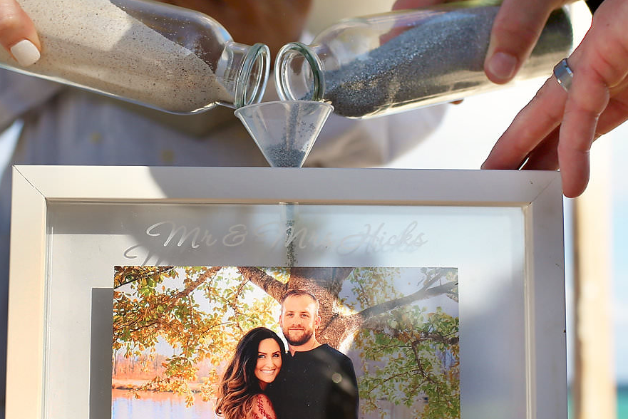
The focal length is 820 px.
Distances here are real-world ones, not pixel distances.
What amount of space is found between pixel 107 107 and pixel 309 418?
76 centimetres

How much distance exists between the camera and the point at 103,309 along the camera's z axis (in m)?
0.59

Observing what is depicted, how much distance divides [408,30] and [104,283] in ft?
1.13

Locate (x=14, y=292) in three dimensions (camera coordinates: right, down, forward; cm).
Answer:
(-22, 6, 58)

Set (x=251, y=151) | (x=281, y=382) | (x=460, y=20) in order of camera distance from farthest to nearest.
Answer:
1. (x=251, y=151)
2. (x=460, y=20)
3. (x=281, y=382)

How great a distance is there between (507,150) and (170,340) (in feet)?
1.08

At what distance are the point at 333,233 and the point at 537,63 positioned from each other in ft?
1.04

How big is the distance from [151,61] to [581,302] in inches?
77.3

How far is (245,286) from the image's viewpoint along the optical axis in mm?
593

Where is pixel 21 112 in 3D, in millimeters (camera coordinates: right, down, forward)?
(-448, -149, 1227)

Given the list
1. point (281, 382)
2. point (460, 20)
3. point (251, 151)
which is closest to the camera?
point (281, 382)

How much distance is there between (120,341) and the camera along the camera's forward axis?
581mm

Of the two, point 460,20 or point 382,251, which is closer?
point 382,251

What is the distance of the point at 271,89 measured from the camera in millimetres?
738

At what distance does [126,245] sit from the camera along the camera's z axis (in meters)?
0.60

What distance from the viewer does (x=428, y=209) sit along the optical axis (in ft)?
2.03

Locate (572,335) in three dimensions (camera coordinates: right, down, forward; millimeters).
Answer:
(764, 375, 2508)

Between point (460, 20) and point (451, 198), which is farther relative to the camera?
point (460, 20)

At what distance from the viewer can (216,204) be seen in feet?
1.97

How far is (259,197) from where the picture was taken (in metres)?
0.59

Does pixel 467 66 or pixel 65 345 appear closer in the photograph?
pixel 65 345

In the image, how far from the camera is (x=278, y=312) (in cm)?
59

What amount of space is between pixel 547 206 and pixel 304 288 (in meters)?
0.19
